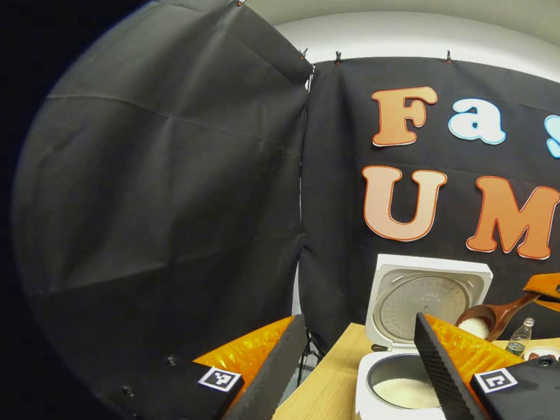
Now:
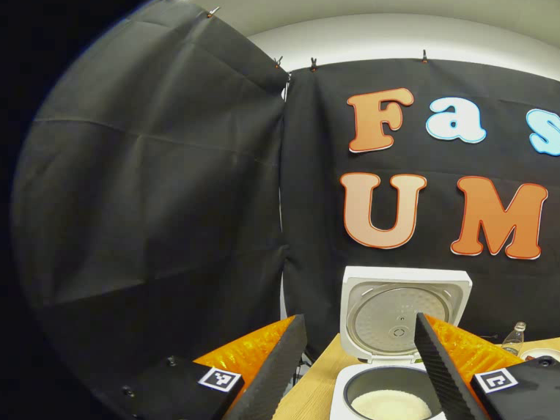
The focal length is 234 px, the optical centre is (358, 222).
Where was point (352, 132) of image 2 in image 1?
[376, 126]
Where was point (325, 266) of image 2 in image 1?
[341, 256]
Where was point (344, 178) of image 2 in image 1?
[366, 170]
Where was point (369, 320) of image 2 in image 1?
[395, 307]
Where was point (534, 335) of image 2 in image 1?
[540, 333]
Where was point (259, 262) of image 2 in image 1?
[277, 249]
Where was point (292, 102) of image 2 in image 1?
[316, 93]
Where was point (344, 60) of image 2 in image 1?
[369, 56]
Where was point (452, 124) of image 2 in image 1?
[474, 124]
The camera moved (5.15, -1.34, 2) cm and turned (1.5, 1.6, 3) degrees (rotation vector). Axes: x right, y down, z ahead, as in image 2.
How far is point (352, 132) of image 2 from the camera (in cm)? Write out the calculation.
In image 1: (376, 126)
Lens distortion: too large to triangulate
Depth ~ 90.5 cm
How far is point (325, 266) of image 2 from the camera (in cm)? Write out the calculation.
In image 1: (341, 256)
Lens distortion: too large to triangulate
Depth ~ 98.7 cm
